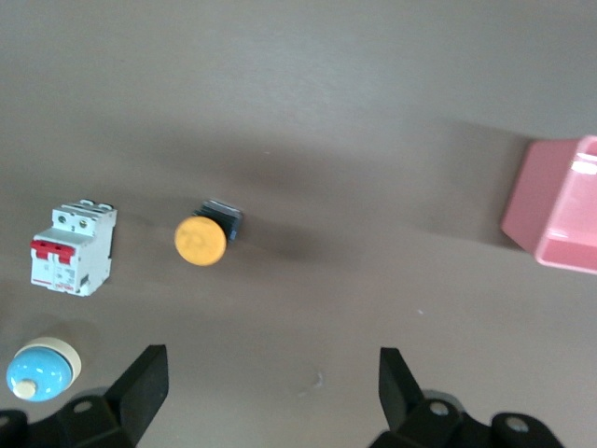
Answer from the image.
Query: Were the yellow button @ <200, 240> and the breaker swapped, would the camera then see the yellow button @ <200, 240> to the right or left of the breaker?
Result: left
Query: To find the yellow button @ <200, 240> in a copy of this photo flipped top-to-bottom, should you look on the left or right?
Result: left
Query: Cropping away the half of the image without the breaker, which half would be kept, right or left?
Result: left
